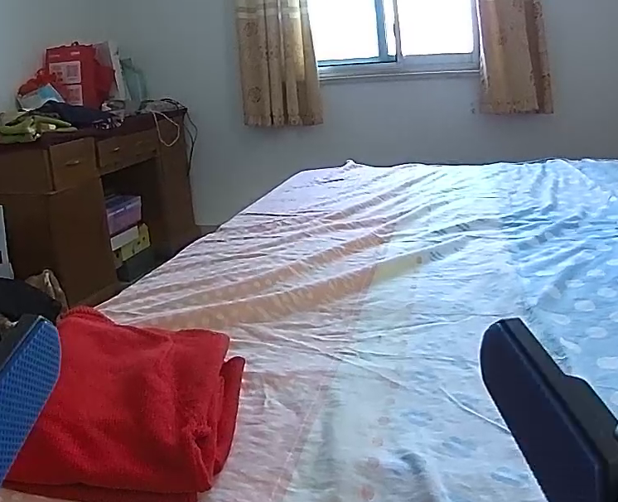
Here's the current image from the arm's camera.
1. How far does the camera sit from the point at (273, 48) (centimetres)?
232.3 cm.
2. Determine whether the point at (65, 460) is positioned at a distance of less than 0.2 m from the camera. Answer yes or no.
No.
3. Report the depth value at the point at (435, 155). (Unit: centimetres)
239.0 cm.
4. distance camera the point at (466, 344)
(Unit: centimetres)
56.8 cm.
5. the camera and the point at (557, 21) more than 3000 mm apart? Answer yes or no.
No.
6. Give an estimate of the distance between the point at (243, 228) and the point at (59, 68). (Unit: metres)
1.727 m.
